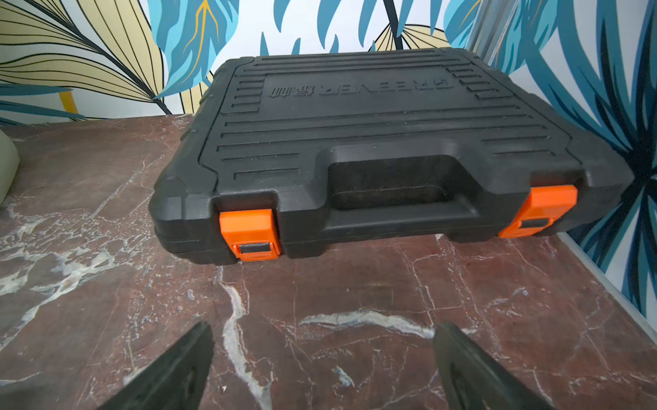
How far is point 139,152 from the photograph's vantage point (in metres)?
0.318

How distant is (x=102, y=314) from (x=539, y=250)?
15.02 inches

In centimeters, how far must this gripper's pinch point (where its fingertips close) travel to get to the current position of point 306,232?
8.2

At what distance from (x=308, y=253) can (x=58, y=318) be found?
203 millimetres

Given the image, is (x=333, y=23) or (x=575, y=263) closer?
(x=575, y=263)

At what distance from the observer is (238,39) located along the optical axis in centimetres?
35.3

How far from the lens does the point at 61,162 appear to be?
30.6 centimetres

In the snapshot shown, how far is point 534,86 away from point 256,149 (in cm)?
37.5

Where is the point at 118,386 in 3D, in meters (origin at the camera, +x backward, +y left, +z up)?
(-0.155, 0.137, -0.116)

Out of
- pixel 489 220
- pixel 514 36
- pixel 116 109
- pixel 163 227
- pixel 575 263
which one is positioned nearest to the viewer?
pixel 163 227

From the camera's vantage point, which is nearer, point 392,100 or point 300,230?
point 300,230

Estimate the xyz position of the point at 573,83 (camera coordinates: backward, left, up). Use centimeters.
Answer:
(-26.5, -28.8, 12.7)

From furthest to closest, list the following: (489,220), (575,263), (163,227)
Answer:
(575,263) > (489,220) > (163,227)

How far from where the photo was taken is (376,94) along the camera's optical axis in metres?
0.249

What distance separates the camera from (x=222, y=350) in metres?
0.167

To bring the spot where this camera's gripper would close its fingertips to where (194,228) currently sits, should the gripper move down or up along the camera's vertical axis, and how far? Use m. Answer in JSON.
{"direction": "up", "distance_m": 0.033}

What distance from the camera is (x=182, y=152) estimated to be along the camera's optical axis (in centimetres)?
18.6

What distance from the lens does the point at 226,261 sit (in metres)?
0.192

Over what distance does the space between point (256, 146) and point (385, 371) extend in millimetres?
184

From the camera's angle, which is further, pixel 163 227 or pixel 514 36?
pixel 514 36

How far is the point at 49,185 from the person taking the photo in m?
0.279

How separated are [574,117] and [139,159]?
54.0 cm

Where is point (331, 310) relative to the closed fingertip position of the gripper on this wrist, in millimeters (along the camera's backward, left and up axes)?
(-89, -6, -31)

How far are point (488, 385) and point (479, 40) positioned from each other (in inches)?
18.30

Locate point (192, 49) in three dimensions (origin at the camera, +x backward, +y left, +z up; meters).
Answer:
(-0.355, 0.200, 0.218)

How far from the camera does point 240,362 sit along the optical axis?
0.162m

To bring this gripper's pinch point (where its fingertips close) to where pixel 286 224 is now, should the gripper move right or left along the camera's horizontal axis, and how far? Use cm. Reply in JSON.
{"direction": "left", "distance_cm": 2.7}
